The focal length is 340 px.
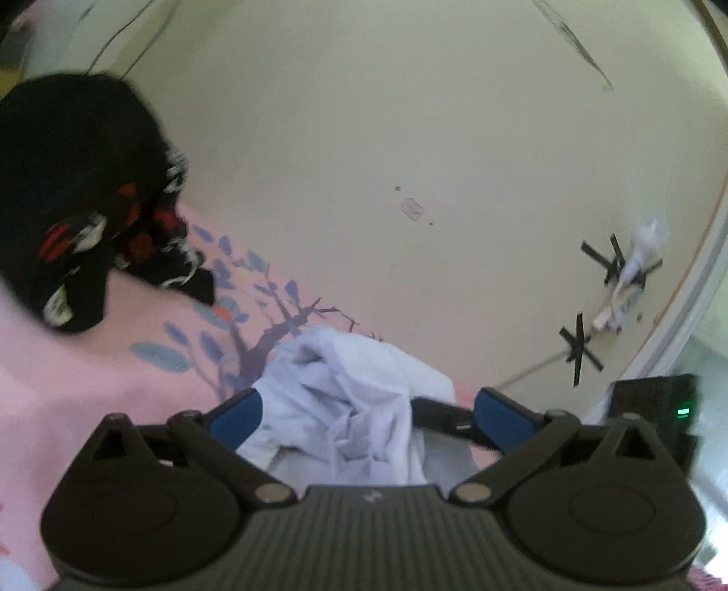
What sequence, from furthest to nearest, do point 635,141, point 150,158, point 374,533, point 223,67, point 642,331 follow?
point 642,331 > point 635,141 > point 223,67 > point 150,158 > point 374,533

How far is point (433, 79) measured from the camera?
430mm

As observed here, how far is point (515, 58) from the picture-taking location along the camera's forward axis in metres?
0.424

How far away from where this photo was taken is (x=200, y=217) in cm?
45.5

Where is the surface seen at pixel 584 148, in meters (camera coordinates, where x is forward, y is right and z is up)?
(0.504, 0.409, 0.317)

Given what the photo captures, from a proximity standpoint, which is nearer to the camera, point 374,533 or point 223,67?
point 374,533

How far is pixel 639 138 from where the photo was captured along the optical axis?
0.502 metres

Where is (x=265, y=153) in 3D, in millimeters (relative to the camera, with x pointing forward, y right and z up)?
(440, -155, 232)

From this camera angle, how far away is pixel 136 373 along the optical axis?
6.57 inches

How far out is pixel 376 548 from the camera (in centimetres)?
4.5

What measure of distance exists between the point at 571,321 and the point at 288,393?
0.652 metres

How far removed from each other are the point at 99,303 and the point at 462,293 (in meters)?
0.531

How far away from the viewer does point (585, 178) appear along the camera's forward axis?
528mm

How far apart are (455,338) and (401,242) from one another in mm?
209

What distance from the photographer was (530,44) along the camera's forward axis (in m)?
0.412

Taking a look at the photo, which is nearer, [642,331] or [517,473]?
[517,473]

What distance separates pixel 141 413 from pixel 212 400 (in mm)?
56
